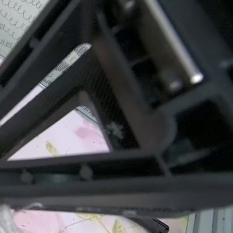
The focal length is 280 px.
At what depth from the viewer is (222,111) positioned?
6.3 centimetres

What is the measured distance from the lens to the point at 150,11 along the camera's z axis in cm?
7.3

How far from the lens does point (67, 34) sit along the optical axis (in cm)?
8.1

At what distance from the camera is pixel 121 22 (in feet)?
0.261

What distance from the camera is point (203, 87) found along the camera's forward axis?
0.065m

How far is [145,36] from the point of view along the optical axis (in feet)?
0.251

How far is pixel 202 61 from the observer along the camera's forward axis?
6.6cm

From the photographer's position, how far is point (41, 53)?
78 mm
